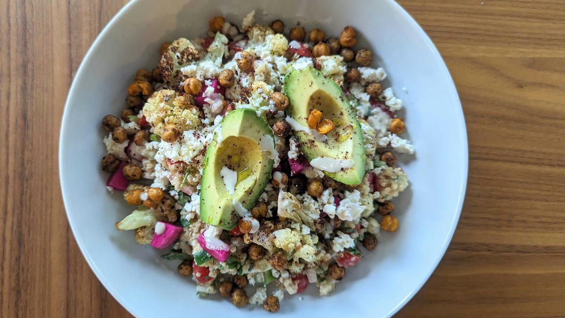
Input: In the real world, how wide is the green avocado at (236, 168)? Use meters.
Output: 0.046
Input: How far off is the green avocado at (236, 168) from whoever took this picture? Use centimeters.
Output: 28.0
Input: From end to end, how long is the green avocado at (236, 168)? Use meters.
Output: 0.082
